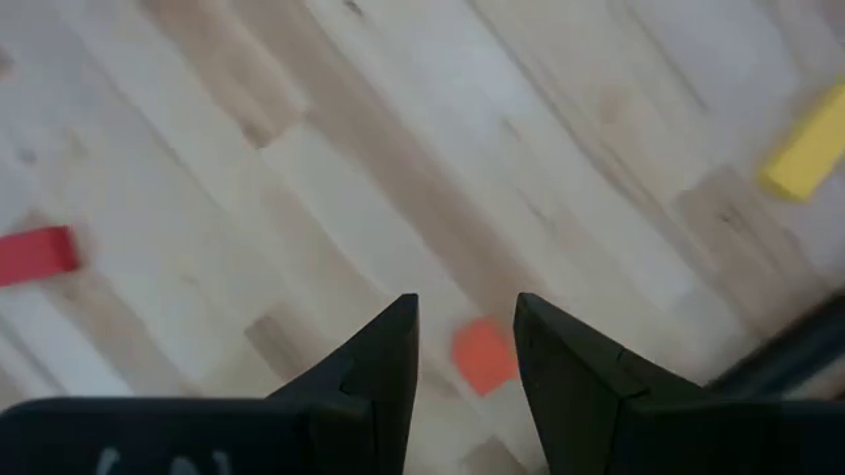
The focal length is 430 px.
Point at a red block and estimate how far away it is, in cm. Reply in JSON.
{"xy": [36, 251], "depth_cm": 26.8}
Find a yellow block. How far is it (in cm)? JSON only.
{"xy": [799, 166], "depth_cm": 25.4}
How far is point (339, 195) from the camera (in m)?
0.27
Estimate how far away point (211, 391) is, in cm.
28.8
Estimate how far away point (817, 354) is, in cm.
25.3
